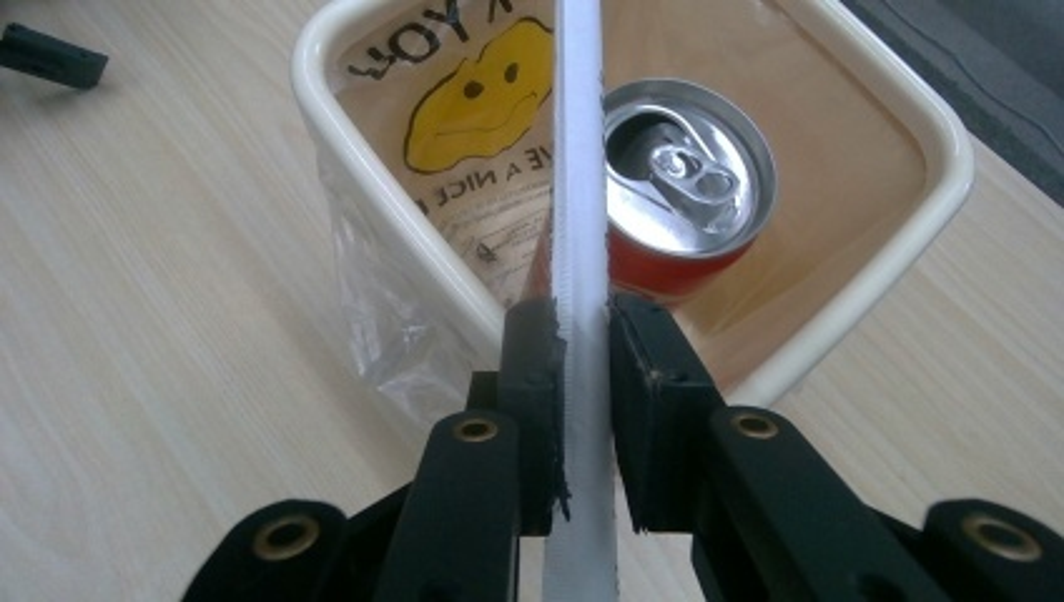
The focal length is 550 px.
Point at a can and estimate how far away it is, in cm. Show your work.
Position in the image: (688, 156)
Edge pixels: (687, 84), (696, 287)
Span in pixels = √((696 − 687)² + (287 − 84)²) = 203 px
Real span ≈ 5.7 cm
Depth = focal length × real span / span in pixels = 550 × 5.7 / 203 = 15.4 cm
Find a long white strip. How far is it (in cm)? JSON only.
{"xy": [580, 545], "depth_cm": 8.2}
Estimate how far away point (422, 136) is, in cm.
21.6
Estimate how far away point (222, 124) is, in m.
0.300
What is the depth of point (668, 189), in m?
0.139
